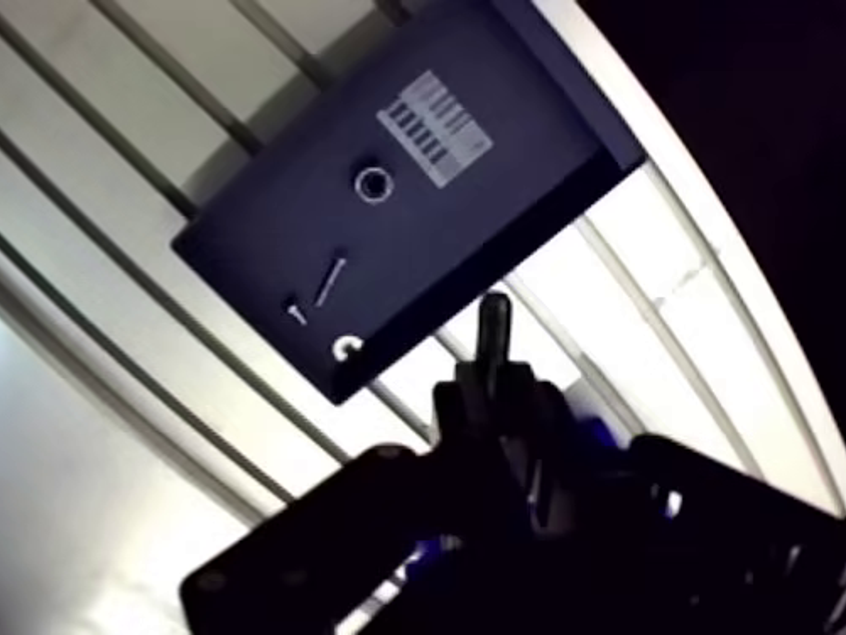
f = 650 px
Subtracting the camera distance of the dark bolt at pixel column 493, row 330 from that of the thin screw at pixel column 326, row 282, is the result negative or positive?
positive

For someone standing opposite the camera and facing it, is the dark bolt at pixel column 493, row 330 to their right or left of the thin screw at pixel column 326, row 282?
left

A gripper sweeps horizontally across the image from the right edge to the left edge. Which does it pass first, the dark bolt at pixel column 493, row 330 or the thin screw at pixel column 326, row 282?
the dark bolt

